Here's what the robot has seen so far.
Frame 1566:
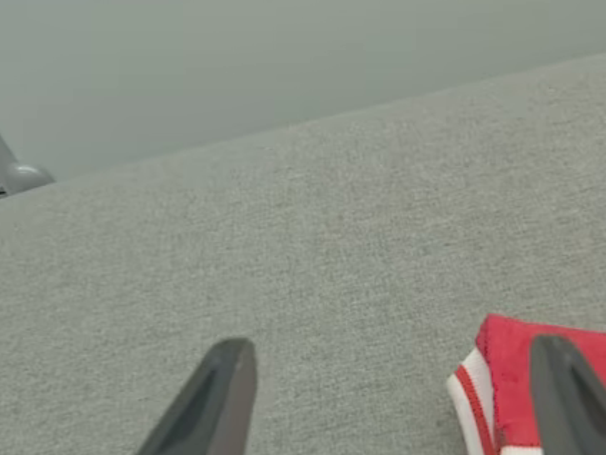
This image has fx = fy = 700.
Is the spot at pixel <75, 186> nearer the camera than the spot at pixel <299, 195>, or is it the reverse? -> spot at pixel <299, 195>
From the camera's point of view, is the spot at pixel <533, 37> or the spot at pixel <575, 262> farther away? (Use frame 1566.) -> spot at pixel <533, 37>
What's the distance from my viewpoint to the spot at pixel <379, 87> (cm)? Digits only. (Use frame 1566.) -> 63.4
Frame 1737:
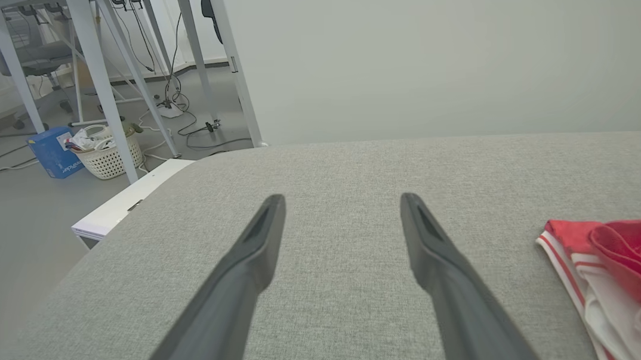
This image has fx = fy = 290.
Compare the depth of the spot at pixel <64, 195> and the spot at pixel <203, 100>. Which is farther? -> spot at pixel <203, 100>
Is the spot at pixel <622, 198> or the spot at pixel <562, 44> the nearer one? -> spot at pixel <622, 198>
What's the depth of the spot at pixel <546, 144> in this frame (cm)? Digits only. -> 35.6
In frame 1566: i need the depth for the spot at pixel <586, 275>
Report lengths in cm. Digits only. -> 25.0
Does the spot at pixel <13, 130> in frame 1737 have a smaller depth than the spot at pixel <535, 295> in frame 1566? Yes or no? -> No
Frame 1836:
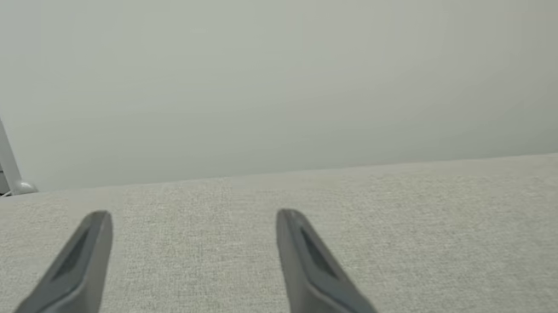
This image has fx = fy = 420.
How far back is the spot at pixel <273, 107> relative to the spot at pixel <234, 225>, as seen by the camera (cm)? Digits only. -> 29.3
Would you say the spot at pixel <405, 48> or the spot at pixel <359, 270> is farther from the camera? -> spot at pixel <405, 48>
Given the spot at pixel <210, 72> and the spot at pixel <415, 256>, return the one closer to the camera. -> spot at pixel <415, 256>
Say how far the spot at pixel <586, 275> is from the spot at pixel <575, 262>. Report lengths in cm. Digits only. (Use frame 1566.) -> 0.8
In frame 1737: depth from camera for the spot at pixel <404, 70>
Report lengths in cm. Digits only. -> 57.9
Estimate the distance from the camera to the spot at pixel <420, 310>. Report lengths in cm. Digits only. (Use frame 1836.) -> 26.0
